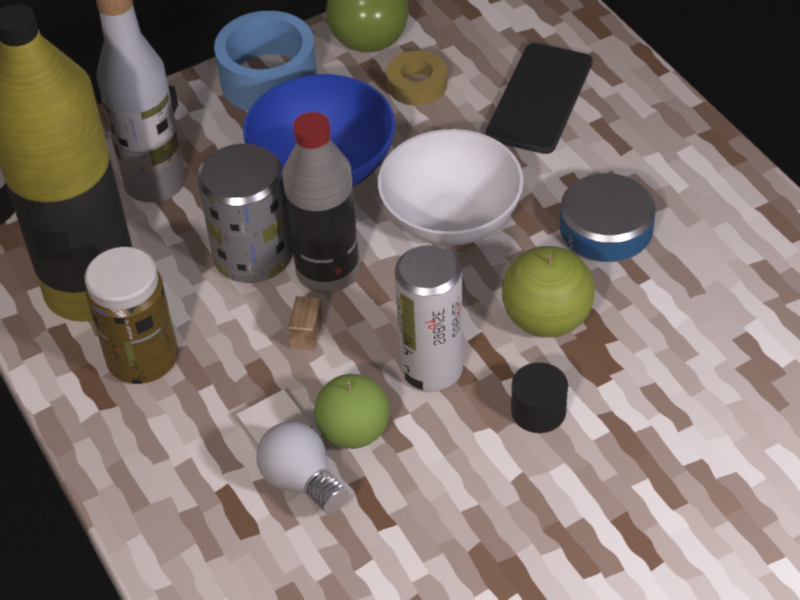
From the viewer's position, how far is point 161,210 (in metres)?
1.504

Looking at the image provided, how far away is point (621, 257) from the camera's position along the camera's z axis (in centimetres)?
143.2

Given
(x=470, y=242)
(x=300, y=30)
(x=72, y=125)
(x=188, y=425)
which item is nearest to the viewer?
(x=72, y=125)

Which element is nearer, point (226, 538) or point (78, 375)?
point (226, 538)

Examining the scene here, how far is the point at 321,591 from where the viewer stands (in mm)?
1238

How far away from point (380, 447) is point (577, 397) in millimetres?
172

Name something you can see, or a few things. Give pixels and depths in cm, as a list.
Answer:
- cylinder (539, 397): 130.3 cm
- can (607, 217): 142.9 cm

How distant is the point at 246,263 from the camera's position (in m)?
1.416

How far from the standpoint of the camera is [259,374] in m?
1.376

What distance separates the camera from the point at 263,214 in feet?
4.516

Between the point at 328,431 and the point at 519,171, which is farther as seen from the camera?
the point at 519,171

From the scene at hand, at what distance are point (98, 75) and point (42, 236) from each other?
0.550 feet

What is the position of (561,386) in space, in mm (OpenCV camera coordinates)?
(132, 71, 1309)

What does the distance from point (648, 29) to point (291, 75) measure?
1365 mm

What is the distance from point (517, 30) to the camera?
64.86 inches

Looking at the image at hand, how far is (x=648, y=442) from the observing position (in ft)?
4.313

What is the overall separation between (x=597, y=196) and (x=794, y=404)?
0.853 feet

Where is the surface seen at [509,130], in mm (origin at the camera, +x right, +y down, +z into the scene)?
(105, -163, 1542)
